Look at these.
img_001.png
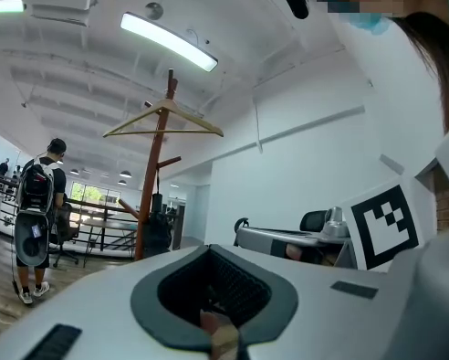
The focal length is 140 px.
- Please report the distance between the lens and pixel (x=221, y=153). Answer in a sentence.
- It's roughly 7.6 ft from the lens.
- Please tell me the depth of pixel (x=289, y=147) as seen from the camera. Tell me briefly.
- 5.1 ft.
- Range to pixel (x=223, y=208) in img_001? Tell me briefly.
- Around 6.7 ft.
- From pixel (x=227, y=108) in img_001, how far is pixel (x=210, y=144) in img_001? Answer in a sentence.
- They're about 2.6 ft apart.
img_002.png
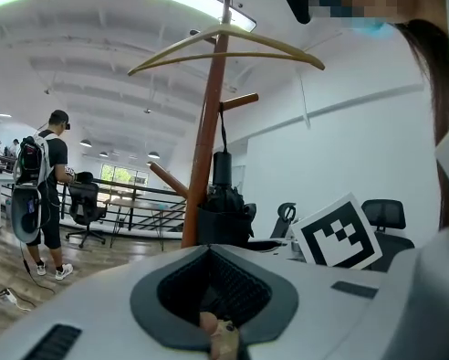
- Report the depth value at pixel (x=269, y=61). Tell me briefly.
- About 6.5 ft.
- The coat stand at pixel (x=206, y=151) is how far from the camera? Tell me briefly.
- Depth: 0.7 ft.
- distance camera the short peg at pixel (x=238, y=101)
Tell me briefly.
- 0.8 ft or so.
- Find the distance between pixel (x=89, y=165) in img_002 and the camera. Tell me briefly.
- About 11.6 ft from the camera.
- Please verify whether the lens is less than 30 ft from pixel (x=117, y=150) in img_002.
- Yes.
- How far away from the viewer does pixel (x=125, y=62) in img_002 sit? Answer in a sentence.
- Pixel (x=125, y=62) in img_002 sits about 6.1 ft away.
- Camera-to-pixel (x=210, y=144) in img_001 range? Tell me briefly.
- Around 8.7 ft.
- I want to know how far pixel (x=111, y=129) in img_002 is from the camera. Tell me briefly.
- 12.0 ft or so.
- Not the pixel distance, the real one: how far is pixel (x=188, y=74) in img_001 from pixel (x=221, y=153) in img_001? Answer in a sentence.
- I get 5.2 ft.
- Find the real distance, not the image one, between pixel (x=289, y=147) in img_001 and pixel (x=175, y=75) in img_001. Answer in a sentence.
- My estimate is 7.5 ft.
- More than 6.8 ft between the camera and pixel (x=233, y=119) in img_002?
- Yes.
